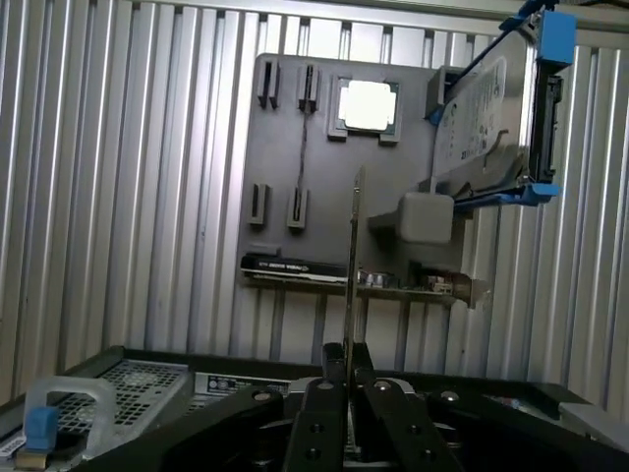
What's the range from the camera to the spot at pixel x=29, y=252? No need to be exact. From the lens, the spot at pixel x=29, y=252 is about 36 cm away.
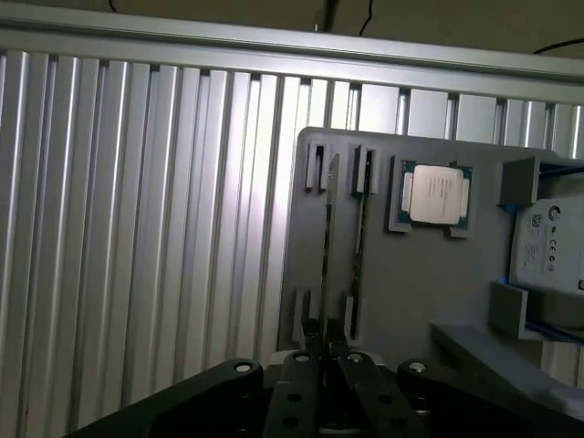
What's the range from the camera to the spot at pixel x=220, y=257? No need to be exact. From the lens, the spot at pixel x=220, y=257 is about 28 cm away.
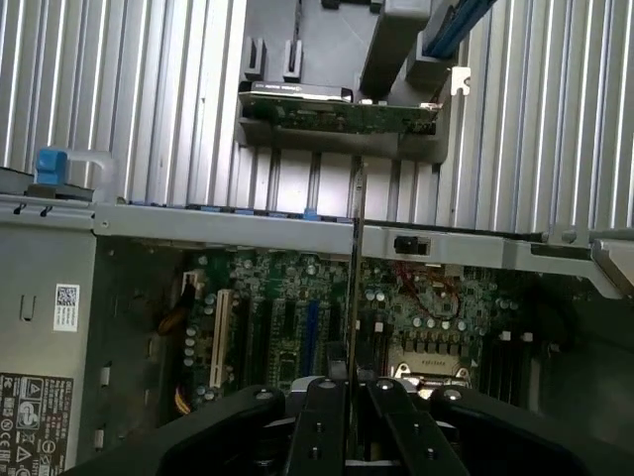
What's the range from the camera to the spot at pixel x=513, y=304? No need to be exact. From the lens, the spot at pixel x=513, y=304 is about 35 cm away.
